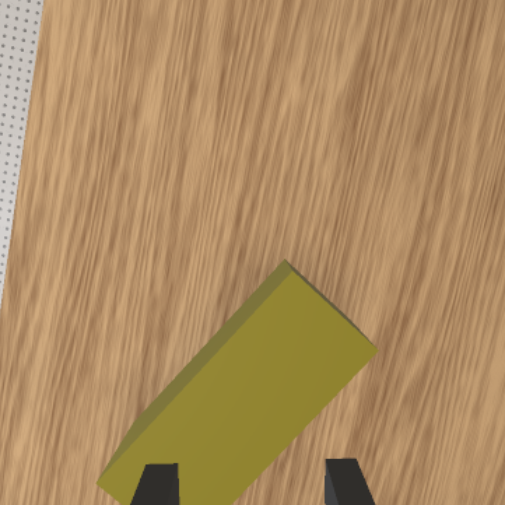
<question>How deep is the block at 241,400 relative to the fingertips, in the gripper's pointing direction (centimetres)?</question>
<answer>14.4 centimetres</answer>
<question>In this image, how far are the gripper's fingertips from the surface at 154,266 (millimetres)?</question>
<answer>240 millimetres</answer>
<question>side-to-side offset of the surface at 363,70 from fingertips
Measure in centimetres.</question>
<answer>Right: 6.9 centimetres</answer>
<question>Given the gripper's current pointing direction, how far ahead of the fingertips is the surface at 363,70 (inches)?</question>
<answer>9.2 inches</answer>
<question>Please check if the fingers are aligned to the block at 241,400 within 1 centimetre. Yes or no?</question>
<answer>No</answer>
